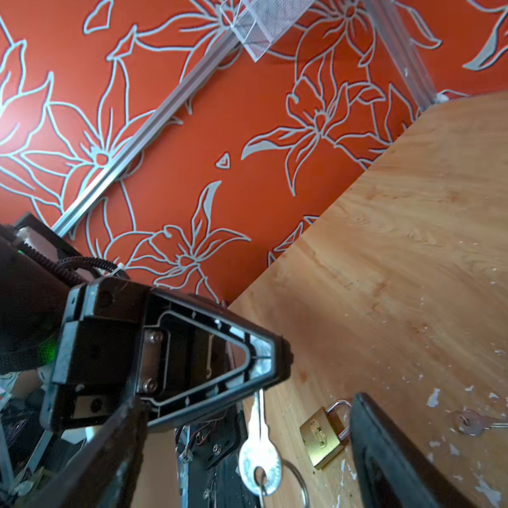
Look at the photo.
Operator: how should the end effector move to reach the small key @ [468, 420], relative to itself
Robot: To get to the small key @ [468, 420]: 20.1cm to the right, 16.1cm down and 9.9cm forward.
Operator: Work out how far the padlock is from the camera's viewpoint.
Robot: It's 32.7cm away.
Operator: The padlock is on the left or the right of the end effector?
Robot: From what I can see, right.
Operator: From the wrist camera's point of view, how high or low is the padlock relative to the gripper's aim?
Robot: 24.7cm down.
